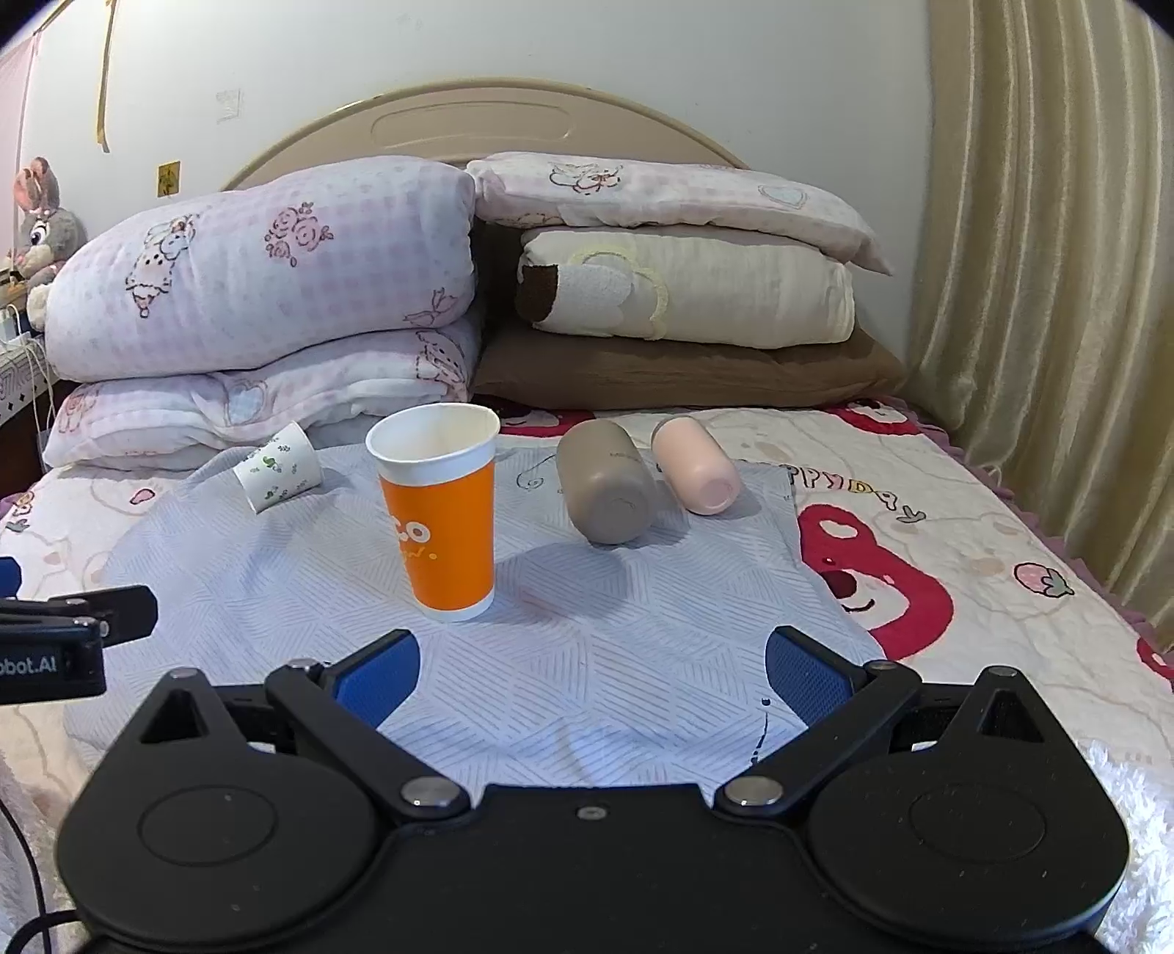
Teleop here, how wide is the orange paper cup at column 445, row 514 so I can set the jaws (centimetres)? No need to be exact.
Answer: About 7 centimetres.
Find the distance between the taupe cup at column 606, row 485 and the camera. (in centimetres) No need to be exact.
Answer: About 42 centimetres.
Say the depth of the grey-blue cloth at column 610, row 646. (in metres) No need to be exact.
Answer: About 0.35 metres.
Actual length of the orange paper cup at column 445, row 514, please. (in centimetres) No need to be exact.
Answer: About 15 centimetres.
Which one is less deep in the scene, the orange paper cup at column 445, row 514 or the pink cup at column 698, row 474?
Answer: The orange paper cup.
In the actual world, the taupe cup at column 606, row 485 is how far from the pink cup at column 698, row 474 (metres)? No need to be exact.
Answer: About 0.10 metres.
